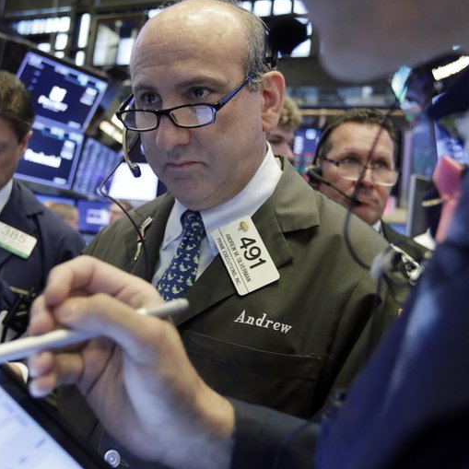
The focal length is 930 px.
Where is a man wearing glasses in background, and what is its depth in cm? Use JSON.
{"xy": [239, 205], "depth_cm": 133.3}
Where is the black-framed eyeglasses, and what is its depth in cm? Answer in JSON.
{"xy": [175, 112], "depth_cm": 131.3}
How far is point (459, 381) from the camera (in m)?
0.745
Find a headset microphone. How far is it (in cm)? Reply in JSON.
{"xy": [321, 180], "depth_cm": 169.8}
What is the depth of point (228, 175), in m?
1.324
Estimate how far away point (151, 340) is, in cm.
93.7
